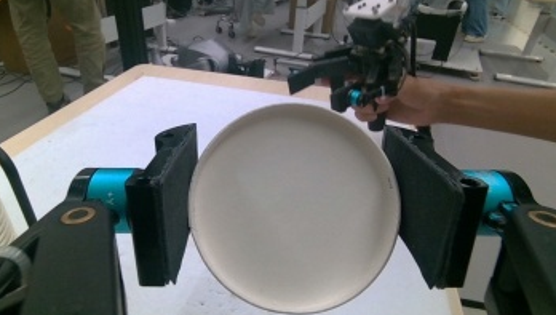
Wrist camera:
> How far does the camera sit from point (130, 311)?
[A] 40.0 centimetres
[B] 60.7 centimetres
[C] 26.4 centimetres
C
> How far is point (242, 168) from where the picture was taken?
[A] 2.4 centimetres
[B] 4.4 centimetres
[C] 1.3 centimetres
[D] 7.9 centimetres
D
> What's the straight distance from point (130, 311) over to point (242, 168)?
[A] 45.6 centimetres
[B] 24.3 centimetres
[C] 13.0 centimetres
B
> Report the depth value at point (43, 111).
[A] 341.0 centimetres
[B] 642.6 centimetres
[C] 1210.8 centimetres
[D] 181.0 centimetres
D
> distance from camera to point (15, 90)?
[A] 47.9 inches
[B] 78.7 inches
B
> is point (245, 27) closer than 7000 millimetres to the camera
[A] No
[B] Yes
B
